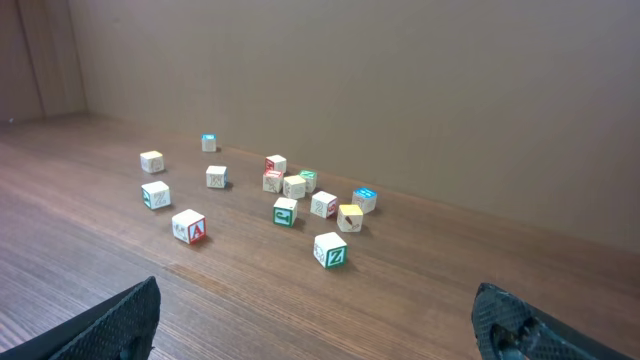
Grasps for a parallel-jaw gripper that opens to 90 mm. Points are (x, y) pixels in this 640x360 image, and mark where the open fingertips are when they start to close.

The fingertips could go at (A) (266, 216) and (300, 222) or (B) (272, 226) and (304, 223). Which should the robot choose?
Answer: A

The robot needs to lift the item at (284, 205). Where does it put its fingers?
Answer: [[268, 217], [299, 214]]

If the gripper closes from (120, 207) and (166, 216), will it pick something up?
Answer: No

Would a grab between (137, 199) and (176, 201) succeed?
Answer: Yes

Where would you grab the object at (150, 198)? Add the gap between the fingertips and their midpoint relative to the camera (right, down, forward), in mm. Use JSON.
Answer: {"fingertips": [[129, 199], [183, 201]], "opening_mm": 81, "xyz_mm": [-246, 33, 497]}

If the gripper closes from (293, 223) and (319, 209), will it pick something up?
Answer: No

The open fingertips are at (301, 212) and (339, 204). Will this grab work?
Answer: Yes

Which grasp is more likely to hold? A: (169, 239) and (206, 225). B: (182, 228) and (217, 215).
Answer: A

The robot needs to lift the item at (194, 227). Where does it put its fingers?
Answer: [[170, 223], [207, 241]]

